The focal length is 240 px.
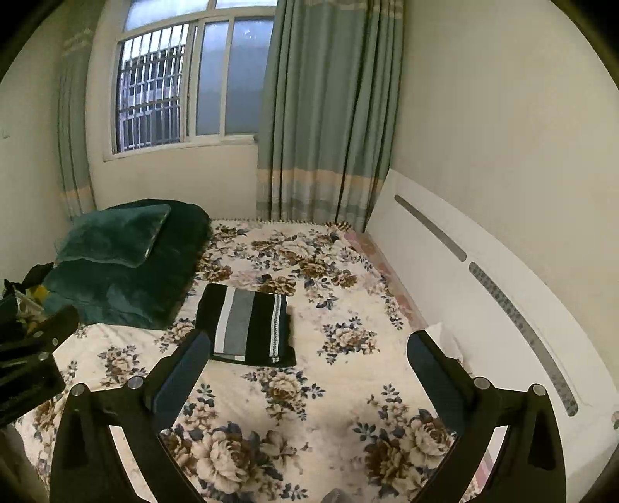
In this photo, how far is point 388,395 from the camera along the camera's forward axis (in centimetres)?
61.1

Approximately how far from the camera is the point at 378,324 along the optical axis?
0.842m

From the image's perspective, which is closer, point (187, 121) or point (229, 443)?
point (229, 443)

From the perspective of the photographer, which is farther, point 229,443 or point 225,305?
point 225,305

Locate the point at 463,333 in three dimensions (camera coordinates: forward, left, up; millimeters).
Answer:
(691, -550, -252)

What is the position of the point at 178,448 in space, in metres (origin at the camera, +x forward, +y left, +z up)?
(0.394, 0.327, -0.468)

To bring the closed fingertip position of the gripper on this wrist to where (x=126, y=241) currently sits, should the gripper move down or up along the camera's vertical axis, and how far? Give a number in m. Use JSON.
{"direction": "up", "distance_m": 0.125}

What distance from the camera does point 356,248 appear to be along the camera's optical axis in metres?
1.280

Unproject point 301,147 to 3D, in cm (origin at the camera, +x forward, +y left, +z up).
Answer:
(135.9, 4.1, 70.7)

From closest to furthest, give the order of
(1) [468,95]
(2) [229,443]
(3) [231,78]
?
1. (2) [229,443]
2. (1) [468,95]
3. (3) [231,78]

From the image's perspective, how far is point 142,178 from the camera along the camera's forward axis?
1.347 meters

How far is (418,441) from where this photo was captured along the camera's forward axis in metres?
0.474

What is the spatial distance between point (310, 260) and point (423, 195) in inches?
25.21

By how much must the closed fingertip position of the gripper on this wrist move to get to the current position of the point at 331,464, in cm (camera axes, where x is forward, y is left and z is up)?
(30.2, -5.6, -46.4)

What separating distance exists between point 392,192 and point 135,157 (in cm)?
176.6

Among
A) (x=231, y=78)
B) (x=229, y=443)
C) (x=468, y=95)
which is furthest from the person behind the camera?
(x=231, y=78)

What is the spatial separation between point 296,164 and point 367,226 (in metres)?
0.633

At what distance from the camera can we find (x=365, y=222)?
1.614m

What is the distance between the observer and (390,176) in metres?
1.371

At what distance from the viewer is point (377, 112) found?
3.983 feet

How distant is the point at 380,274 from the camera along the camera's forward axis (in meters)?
1.102

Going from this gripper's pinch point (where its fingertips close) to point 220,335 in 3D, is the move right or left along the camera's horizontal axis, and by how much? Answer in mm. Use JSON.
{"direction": "left", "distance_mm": 251}

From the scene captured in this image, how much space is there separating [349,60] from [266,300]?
4.612 feet

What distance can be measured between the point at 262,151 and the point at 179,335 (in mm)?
1127

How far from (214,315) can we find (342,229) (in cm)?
100.3

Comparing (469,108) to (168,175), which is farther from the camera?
(168,175)

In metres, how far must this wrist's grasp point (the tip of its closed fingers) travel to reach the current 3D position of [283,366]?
0.616
